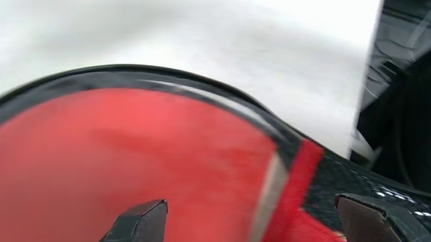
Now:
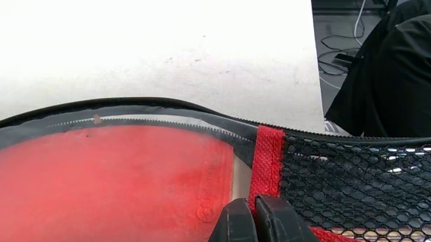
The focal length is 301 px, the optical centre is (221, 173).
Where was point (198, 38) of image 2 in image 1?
[264, 31]
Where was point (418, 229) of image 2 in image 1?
out of view
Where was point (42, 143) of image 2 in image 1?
[131, 96]
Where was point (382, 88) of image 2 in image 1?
[413, 112]
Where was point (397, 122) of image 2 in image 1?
[414, 148]
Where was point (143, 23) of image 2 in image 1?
[220, 0]
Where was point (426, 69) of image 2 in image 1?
out of view
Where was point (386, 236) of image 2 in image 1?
out of view
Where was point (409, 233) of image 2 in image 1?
out of view
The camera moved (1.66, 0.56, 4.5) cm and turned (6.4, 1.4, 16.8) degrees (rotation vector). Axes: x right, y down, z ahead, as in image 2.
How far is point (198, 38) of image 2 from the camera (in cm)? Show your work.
Match in image 1: (264, 31)
Lens distortion: small
Without the rotation = (264, 31) rotated by (-6.4, -1.4, -16.8) degrees = (219, 65)
Parallax in y = 65 - 38 = 27 px
Pixels from centre = 65 - 173 = -108 px
Depth = (focal length * move down - pixels from centre * move ahead) / parallax = (301 * 0.56 - (-108) * 4.5) / 27 = (168.56 - (-486)) / 27 = 654.56 / 27 = 24.2 cm
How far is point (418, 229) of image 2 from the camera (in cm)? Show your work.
Match in image 1: out of view, so can't triangulate
Depth by eye ≈ 10.6 cm
